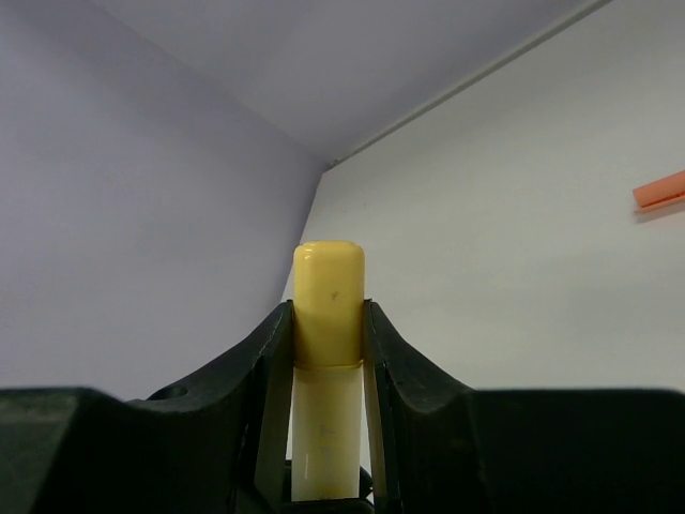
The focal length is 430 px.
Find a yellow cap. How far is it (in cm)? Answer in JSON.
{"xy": [329, 267], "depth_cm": 13.5}
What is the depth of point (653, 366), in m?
0.262
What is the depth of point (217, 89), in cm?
76.0
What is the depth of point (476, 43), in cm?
56.4
